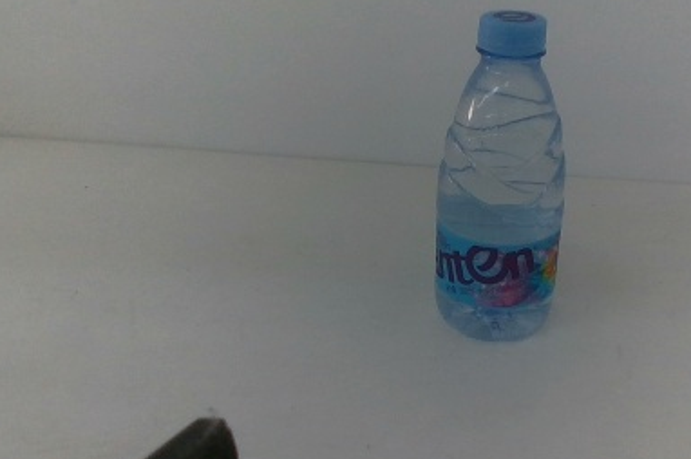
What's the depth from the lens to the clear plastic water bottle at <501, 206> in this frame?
40 cm.
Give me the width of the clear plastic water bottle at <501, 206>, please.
6 cm.
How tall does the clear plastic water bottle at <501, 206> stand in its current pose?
16 cm.
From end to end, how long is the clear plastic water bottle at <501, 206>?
17 cm.
